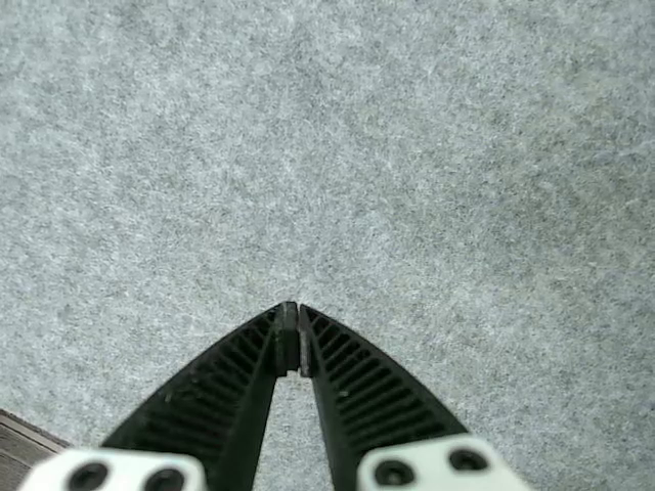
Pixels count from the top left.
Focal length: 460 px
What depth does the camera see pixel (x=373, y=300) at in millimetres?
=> 243 millimeters
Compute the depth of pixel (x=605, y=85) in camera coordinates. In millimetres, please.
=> 208 millimeters
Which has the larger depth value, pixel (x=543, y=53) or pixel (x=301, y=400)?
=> pixel (x=301, y=400)
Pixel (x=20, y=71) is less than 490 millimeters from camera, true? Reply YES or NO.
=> YES
